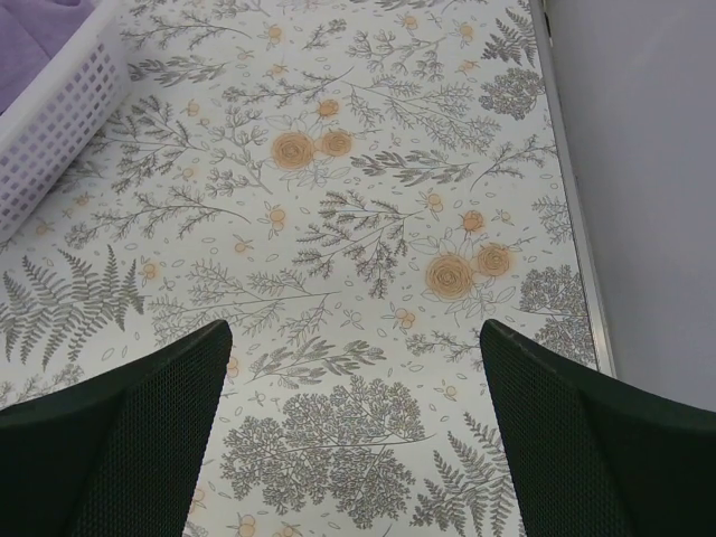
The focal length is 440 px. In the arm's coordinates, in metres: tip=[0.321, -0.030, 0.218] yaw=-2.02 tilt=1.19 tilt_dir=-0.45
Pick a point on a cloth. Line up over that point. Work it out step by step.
Cloth: at (36, 27)
Spot straight below the gripper: (357, 380)
Gap right in the image: about -0.261 m
Gap up in the image: about 0.273 m
Image right, in the arm's axes = (cos(yaw), sin(yaw)) = (cos(-2.02), sin(-2.02)) = (-0.434, -0.901)
Image up, in the arm's axes = (-sin(yaw), cos(yaw)) = (0.901, -0.434)
Move = gap right * image right + gap up * image up = -0.261 * (-0.434, -0.901) + 0.273 * (0.901, -0.434) = (0.359, 0.117) m
Target = tip + move = (0.321, -0.030) + (0.359, 0.117) = (0.680, 0.087) m
Length of the move = sqrt(0.359^2 + 0.117^2) = 0.378 m
Lined up already (within 0.02 m)? 0.378 >= 0.02, so no
